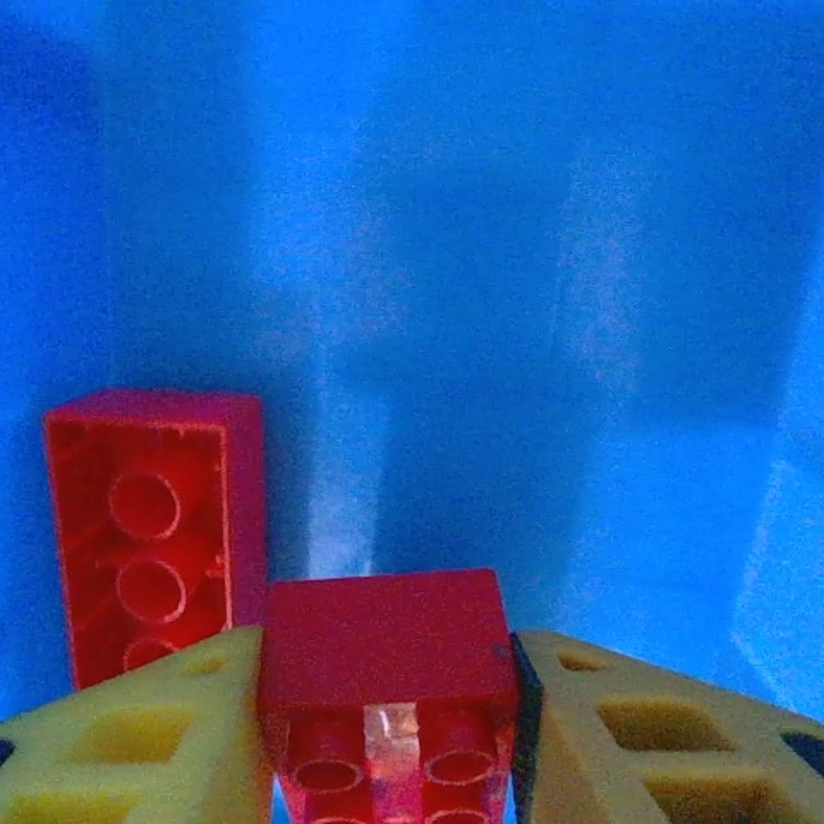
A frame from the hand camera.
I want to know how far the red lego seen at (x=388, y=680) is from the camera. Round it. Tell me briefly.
The red lego seen at (x=388, y=680) sits 8 centimetres from the camera.

